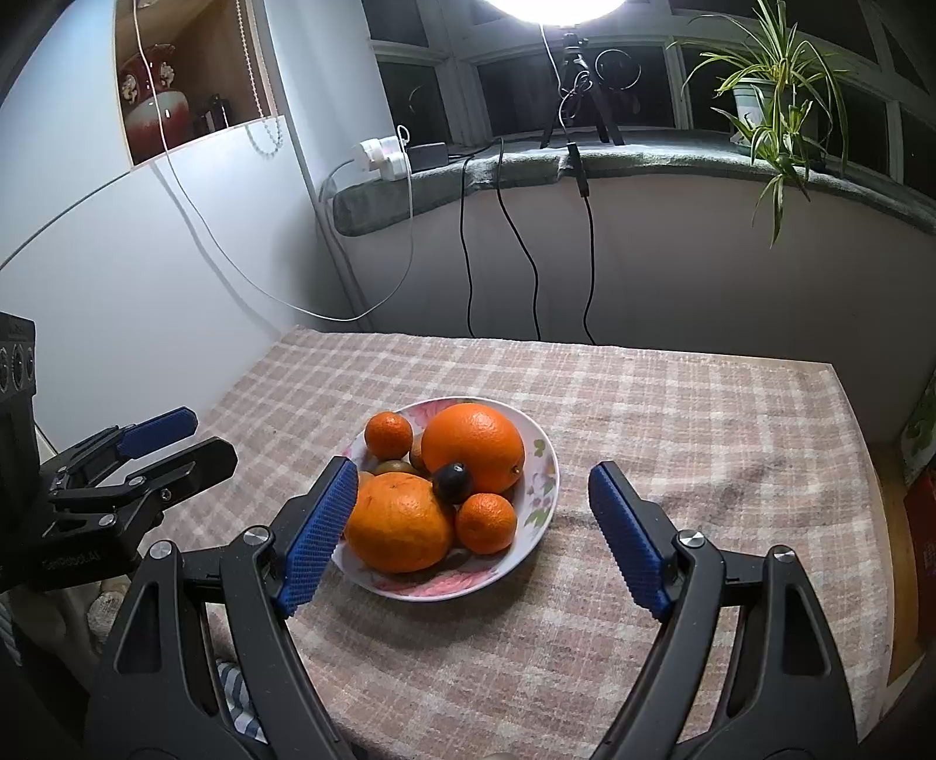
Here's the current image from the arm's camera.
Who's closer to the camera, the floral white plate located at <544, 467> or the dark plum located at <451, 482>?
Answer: the dark plum
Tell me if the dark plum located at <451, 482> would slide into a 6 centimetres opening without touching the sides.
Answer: yes
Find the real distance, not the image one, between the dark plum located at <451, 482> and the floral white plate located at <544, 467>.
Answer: 71 millimetres
